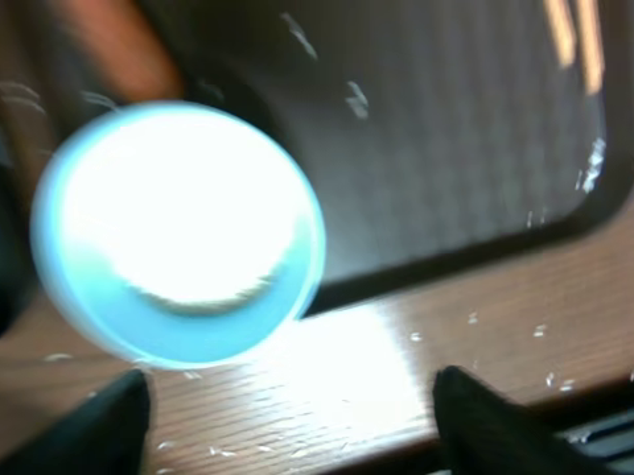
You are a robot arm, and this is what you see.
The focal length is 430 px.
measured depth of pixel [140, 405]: 8.9 centimeters.
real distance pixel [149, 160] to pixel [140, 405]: 13.1 centimeters.
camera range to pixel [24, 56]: 20.2 centimeters.
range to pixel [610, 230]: 26.0 centimeters.
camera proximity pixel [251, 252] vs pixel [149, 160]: Pixel [149, 160].
